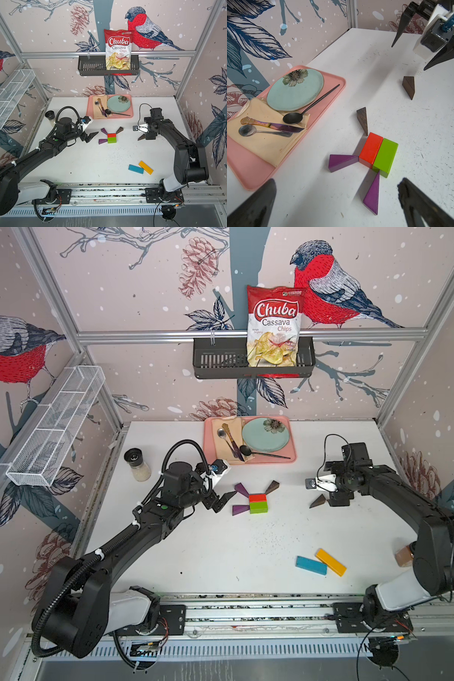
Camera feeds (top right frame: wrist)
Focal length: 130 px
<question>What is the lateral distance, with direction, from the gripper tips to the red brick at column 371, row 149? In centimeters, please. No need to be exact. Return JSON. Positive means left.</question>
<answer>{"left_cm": -7}</answer>
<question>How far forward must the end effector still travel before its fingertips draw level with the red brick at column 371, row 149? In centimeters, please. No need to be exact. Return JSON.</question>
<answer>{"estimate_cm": 13}</answer>
